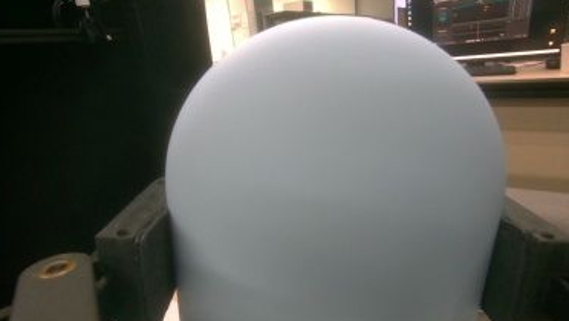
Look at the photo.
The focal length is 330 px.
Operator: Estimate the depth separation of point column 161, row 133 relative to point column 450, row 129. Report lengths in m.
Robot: 1.159
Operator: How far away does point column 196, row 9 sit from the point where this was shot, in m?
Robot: 1.241
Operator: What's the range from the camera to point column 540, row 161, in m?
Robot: 1.242
